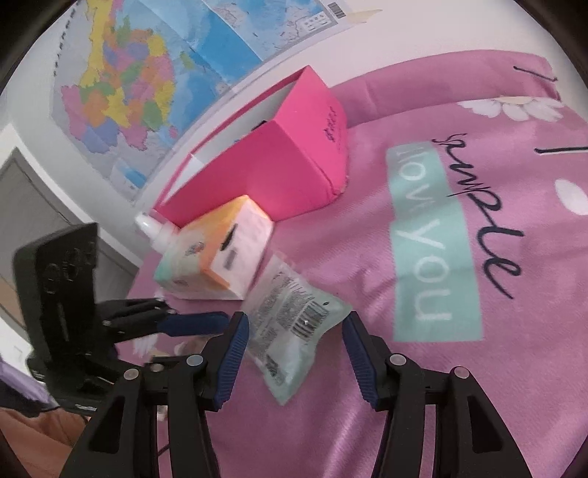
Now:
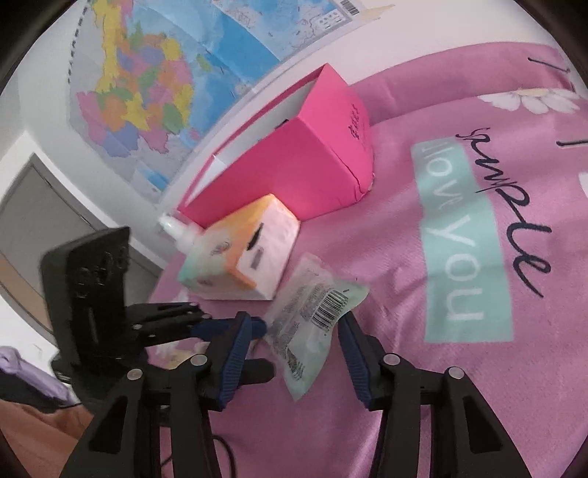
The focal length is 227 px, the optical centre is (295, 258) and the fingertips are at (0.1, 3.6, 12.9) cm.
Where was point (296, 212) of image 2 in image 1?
[269, 213]
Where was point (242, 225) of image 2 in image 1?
[217, 225]
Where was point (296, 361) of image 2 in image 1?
[277, 367]
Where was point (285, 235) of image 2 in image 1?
[258, 236]
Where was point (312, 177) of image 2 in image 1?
[286, 179]
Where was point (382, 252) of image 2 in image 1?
[352, 253]
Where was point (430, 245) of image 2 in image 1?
[400, 247]
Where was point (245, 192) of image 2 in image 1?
[220, 192]
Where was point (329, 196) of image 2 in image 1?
[301, 197]
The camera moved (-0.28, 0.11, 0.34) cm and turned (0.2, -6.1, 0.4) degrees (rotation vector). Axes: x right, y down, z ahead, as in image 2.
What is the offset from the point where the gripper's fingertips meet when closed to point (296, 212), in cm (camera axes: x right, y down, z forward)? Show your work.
Same point in image 1: (269, 213)
Lens distortion: small
Without the rotation = (269, 213) rotated by (-0.2, 6.1, -0.4) degrees = (293, 214)
Shift in x = 293 - 296 = -3 px, too small to triangulate
Depth ≈ 22.5 cm
Right of the camera = (x - centre x) × depth / focal length = (296 - 295) × 22.5 / 227 = 0.1 cm
Down from the camera = (y - centre y) × depth / focal length = (212 - 258) × 22.5 / 227 = -4.6 cm
From the fingertips = (right, down, depth) - fingertips = (0.1, -4.6, 22.5) - (0.1, 3.6, 12.9) = (0.0, -8.2, 9.6) cm
Is that point where the fingertips would close? no
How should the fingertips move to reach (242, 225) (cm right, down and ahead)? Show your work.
Same point in image 1: (217, 225)
Lens distortion: small
Without the rotation = (217, 225) rotated by (-0.2, 6.1, -0.4) degrees = (243, 227)
Shift in y = 227 - 225 = 2 px, too small to triangulate
Depth ≈ 19.0 cm
Right of the camera ≈ -4.5 cm
Down from the camera ≈ -2.9 cm
From the fingertips = (right, down, depth) - fingertips = (-4.5, -2.9, 19.0) - (0.1, 3.6, 12.9) = (-4.6, -6.5, 6.1) cm
Is that point where the fingertips would close? no
